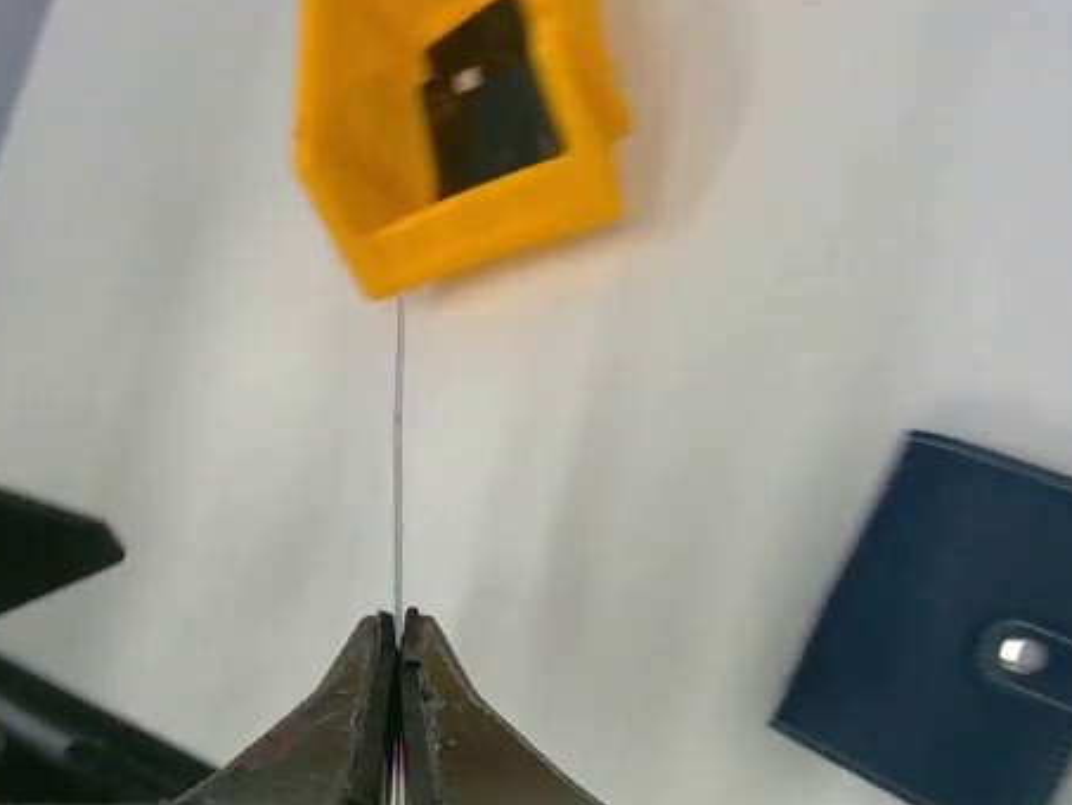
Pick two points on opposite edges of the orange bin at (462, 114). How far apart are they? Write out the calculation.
Physical span ≈ 13.6 cm
Edges: (296, 117), (628, 117)
Span in the image = 628 − 296 = 332 px
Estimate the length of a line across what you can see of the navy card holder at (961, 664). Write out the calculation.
Physical span ≈ 10.1 cm
Edges: (909, 801), (1060, 477)
Span in the image = √((1060 − 909)² + (801 − 477)²) = 357 px
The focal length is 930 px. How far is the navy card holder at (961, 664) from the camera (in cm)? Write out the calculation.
Depth = focal length × physical span ÷ span in the image = 930 × 10.1 ÷ 357 = 26.3 cm
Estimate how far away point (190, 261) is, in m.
0.527
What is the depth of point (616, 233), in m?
0.378
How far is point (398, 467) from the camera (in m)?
0.411
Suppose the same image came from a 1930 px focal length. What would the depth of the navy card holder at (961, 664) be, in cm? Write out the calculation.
Depth = focal length × physical span ÷ span in the image = 1930 × 10.1 ÷ 357 = 54.6 cm
